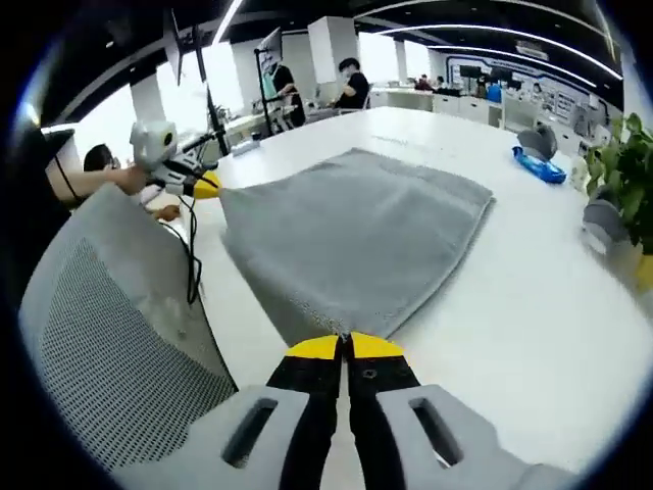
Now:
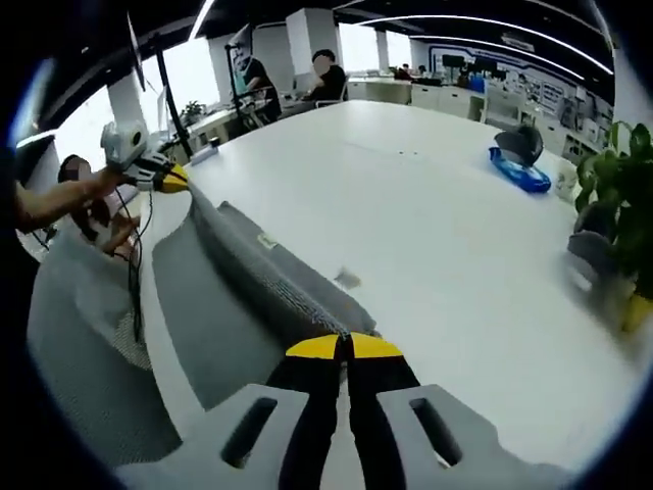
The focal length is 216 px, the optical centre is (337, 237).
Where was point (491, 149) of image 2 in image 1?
[514, 148]
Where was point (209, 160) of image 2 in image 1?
[251, 153]
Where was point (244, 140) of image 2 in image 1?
[285, 136]
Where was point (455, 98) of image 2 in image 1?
[474, 108]
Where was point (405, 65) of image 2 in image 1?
[424, 76]
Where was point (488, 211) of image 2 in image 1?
[516, 193]
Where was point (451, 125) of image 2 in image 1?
[476, 129]
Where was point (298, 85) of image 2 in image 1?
[321, 93]
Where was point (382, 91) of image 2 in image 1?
[403, 101]
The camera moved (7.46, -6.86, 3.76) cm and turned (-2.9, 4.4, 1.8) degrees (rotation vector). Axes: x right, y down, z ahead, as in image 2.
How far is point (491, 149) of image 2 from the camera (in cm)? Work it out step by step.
In image 1: (514, 148)
Lens distortion: too large to triangulate
Depth by eye ≈ 40.2 cm
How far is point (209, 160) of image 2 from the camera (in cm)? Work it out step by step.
In image 1: (251, 153)
Lens distortion: too large to triangulate
Depth by eye ≈ 61.8 cm
